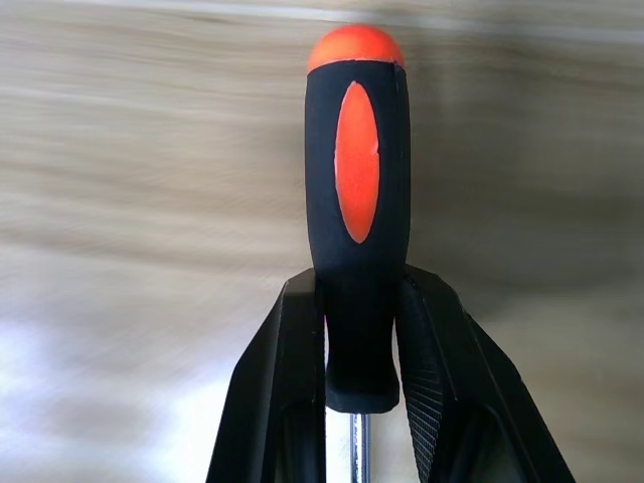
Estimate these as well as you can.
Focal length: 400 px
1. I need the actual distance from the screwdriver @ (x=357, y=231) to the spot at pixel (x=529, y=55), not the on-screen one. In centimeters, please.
Just about 7.8 cm.
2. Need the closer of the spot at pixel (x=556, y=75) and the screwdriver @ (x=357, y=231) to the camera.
The screwdriver @ (x=357, y=231) is closer.
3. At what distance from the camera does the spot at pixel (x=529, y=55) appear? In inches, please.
Around 4.4 in.
